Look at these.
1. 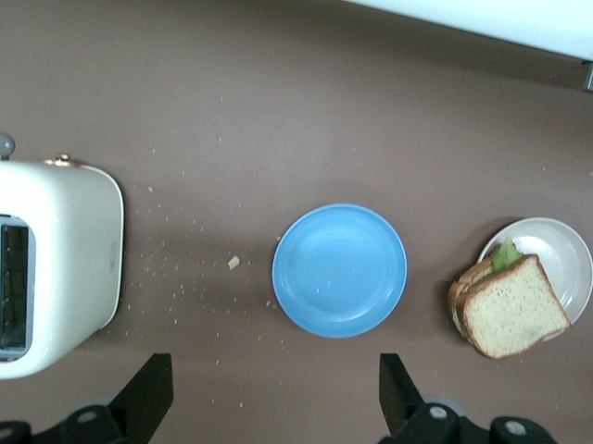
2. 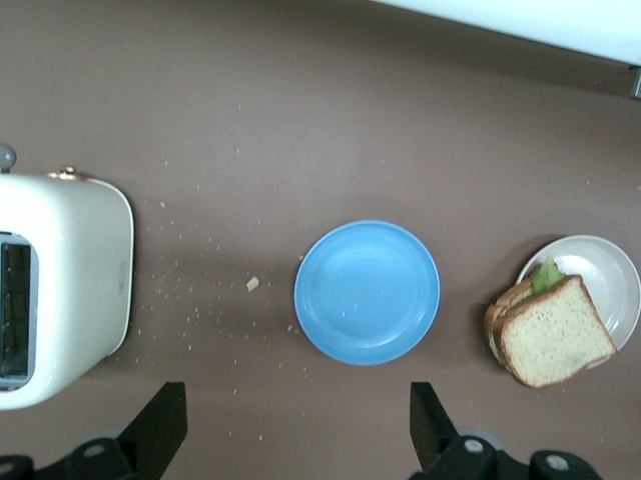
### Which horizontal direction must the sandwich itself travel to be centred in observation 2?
Left.

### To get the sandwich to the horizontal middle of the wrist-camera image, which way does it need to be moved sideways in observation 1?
Left.

